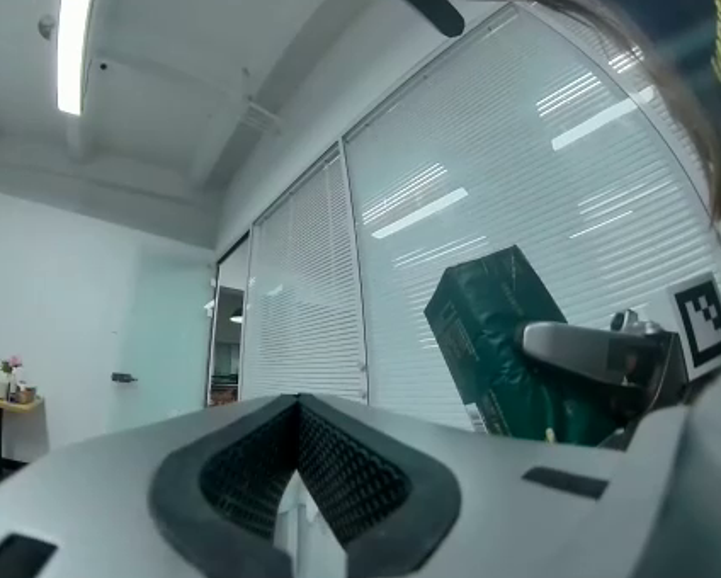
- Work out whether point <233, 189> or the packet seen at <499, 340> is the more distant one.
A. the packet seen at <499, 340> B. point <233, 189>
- B.
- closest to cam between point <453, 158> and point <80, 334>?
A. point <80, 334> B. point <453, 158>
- B.
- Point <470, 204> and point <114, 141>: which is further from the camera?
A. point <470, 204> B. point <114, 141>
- B.
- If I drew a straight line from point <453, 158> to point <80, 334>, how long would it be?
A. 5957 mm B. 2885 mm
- B.
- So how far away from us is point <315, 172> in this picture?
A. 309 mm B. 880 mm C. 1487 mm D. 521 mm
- C.
